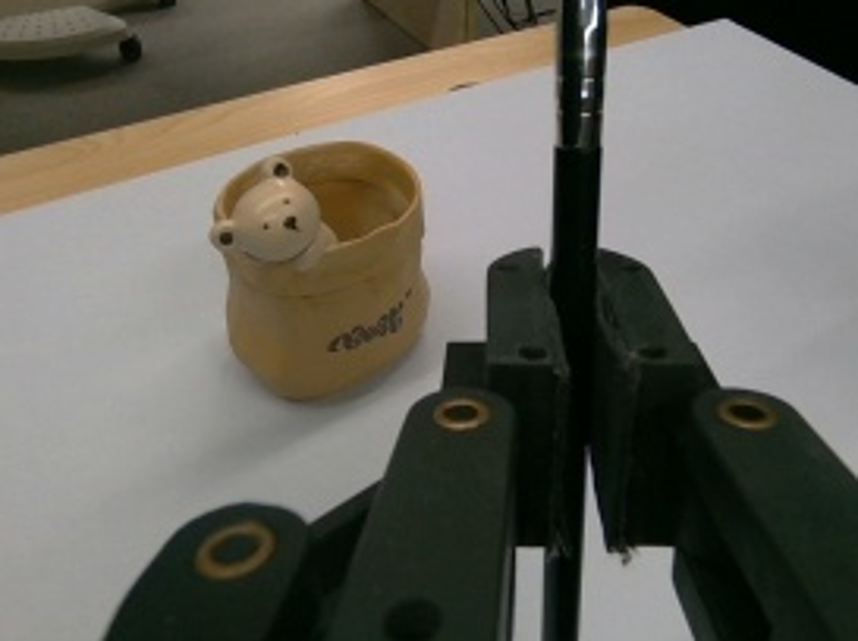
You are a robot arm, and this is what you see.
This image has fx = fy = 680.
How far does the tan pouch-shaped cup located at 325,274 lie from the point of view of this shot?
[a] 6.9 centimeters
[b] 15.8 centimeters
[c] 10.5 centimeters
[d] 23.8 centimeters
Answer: [d] 23.8 centimeters
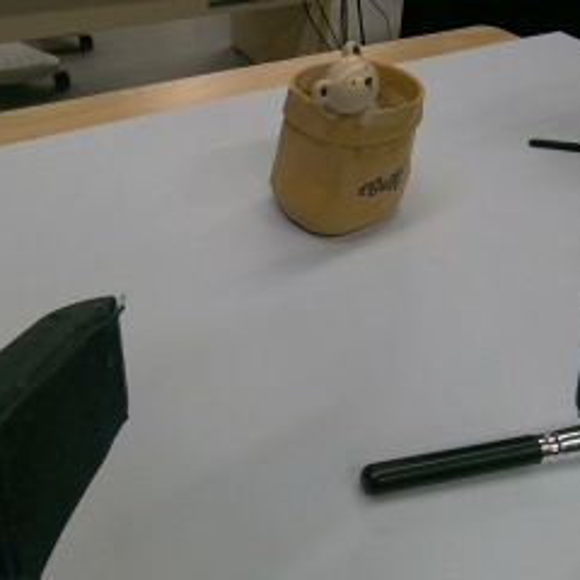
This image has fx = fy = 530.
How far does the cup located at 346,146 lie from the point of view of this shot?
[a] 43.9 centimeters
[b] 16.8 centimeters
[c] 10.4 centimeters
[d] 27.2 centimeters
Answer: [d] 27.2 centimeters
